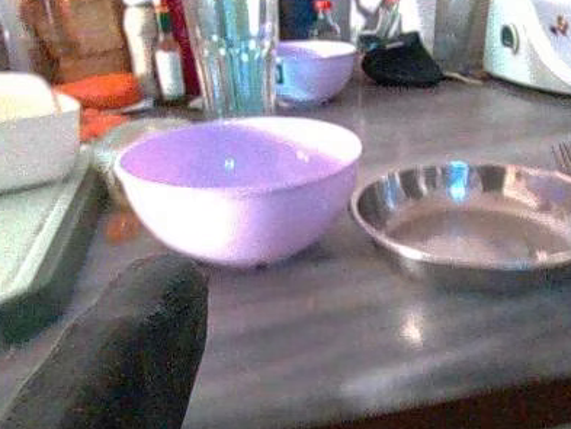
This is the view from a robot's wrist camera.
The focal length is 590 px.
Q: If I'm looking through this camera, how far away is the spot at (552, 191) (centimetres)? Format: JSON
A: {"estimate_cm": 37.7}
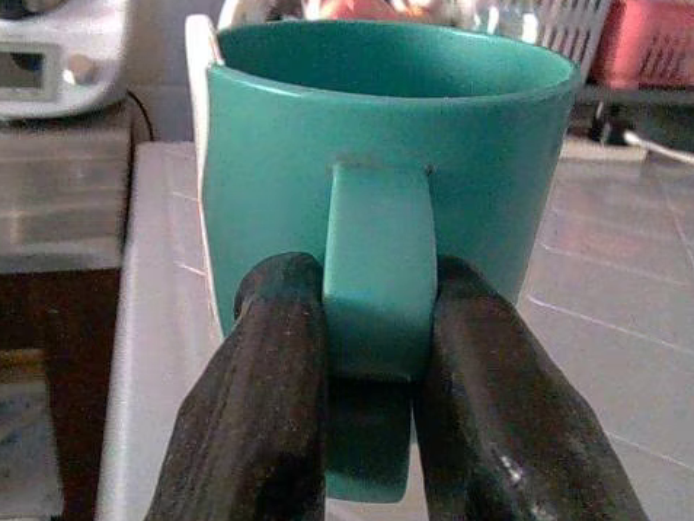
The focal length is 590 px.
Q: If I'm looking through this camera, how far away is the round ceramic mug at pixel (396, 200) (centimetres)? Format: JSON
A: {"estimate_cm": 8.7}
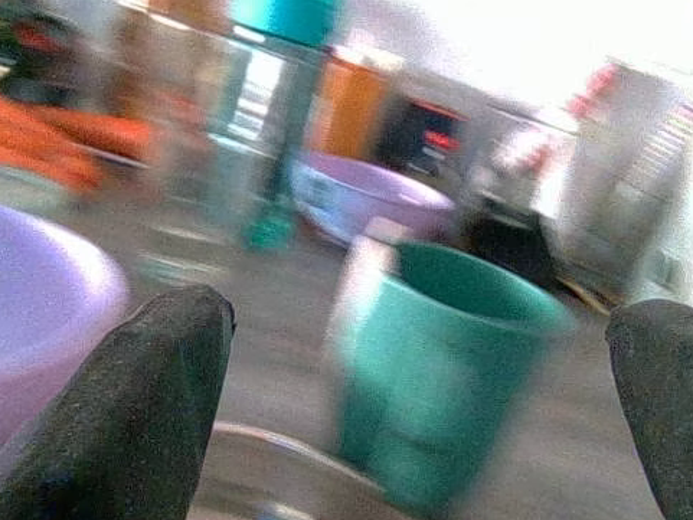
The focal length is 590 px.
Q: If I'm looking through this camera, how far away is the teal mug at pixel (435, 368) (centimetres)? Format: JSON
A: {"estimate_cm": 19.4}
